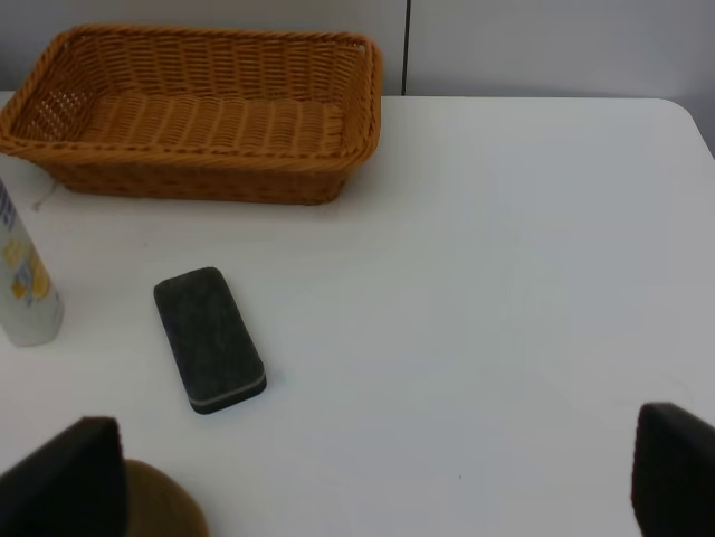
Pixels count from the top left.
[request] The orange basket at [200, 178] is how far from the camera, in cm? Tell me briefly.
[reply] 53.4 centimeters from the camera.
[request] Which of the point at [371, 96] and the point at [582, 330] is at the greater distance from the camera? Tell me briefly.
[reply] The point at [371, 96], I'd say.
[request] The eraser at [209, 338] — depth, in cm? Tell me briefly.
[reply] Looks like 44.7 centimeters.
